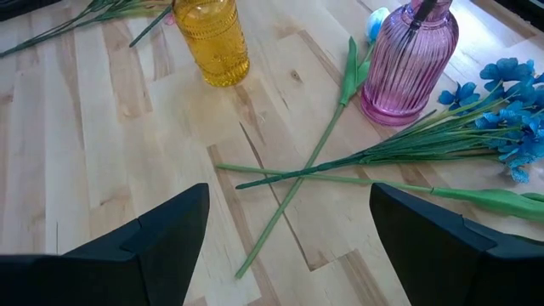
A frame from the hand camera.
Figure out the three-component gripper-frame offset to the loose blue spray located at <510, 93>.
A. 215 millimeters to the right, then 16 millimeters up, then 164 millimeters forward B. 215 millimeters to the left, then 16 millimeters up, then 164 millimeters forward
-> A
